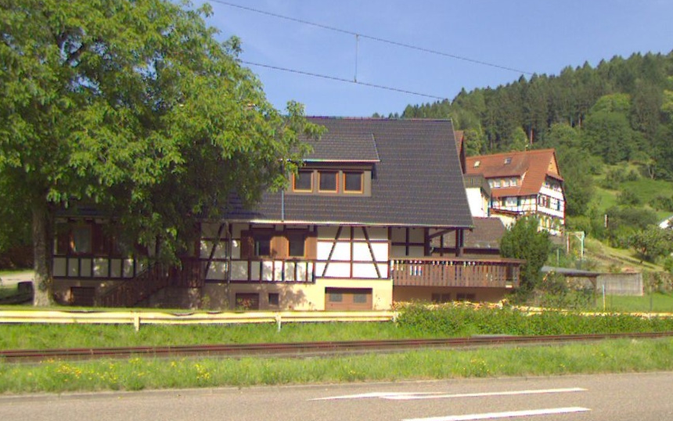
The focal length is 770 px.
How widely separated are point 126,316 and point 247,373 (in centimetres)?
972

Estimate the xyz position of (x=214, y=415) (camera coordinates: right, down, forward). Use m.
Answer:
(-1.35, 2.16, 8.27)

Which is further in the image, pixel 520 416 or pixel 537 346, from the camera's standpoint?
pixel 537 346

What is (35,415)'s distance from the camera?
7894 mm

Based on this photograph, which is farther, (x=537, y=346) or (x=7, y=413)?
(x=537, y=346)

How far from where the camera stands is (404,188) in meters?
35.2

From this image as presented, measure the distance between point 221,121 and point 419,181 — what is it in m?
13.2

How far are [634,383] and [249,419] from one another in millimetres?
7038

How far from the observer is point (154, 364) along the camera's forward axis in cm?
1067

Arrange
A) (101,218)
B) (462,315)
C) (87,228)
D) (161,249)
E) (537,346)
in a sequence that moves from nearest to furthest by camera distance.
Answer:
1. (537,346)
2. (462,315)
3. (161,249)
4. (101,218)
5. (87,228)

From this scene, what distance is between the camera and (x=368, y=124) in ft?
126

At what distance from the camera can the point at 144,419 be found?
7.94m

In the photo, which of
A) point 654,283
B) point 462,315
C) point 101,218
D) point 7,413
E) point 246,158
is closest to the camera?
point 7,413

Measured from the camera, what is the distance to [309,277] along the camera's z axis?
33738 millimetres

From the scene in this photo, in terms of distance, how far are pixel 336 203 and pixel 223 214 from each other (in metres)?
4.95

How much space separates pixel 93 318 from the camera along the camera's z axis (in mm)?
18954

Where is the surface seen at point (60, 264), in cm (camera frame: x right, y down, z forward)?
(-1204, 224, 3325)

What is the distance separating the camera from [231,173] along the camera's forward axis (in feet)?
90.7

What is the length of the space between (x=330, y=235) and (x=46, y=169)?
511 inches

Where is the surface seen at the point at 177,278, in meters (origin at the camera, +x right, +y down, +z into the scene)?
(-6.73, 2.74, 32.28)

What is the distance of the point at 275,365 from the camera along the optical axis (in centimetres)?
1129

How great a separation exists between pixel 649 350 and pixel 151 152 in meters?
16.3
